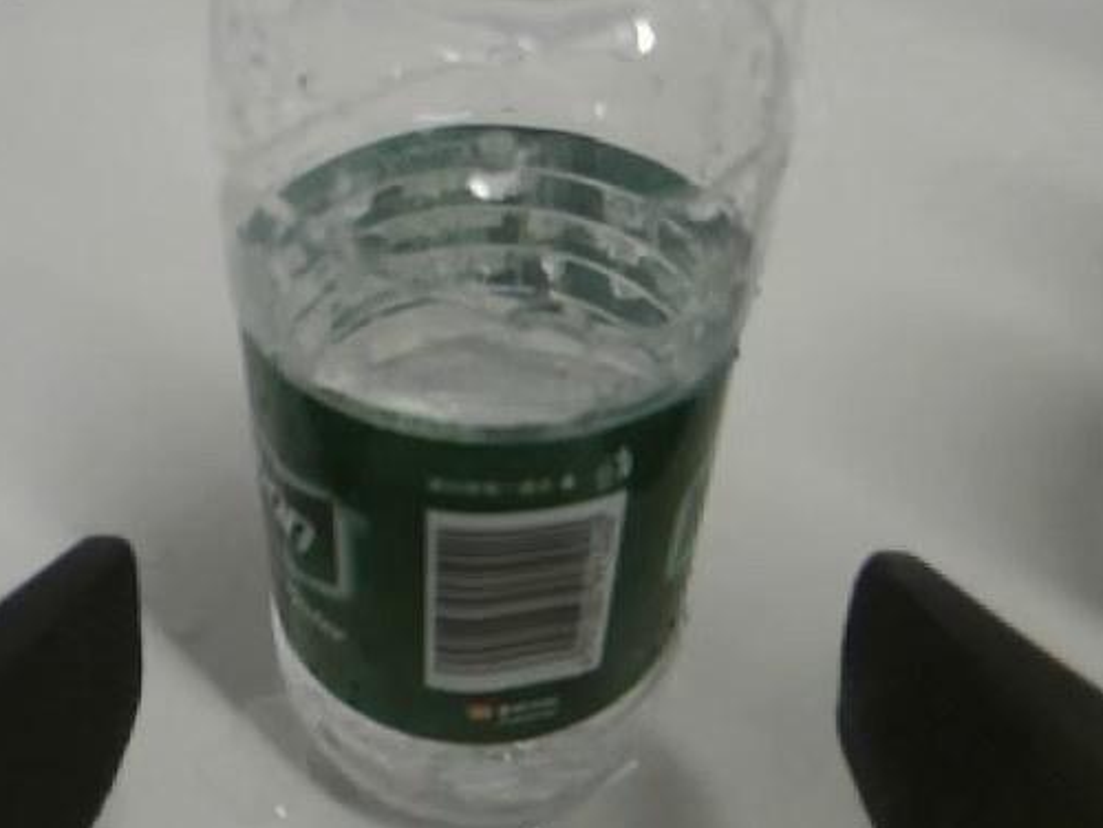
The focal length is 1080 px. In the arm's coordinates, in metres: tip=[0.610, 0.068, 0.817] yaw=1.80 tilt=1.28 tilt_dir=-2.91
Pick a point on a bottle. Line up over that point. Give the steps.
Bottle: pixel (495, 475)
Where the gripper would land: (504, 594)
Gap right in the picture ≈ -0.002 m
Gap up in the picture ≈ -0.003 m
Picture right, in the arm's axes = (cos(yaw), sin(yaw)) = (cos(1.80), sin(1.80)) = (-0.227, 0.974)
Picture up, in the arm's axes = (-sin(yaw), cos(yaw)) = (-0.974, -0.227)
Move = gap right × picture right + gap up × picture up = -0.002 × (-0.227, 0.974) + (-0.003) × (-0.974, -0.227) = (0.003, -0.001) m
New position = tip + move = (0.610, 0.068) + (0.003, -0.001) = (0.613, 0.067) m
Distance to move = √(0.003² + (-0.001)²) = 0.003 m
Already lined up (within 0.02 m)? 0.003 < 0.02, so yes
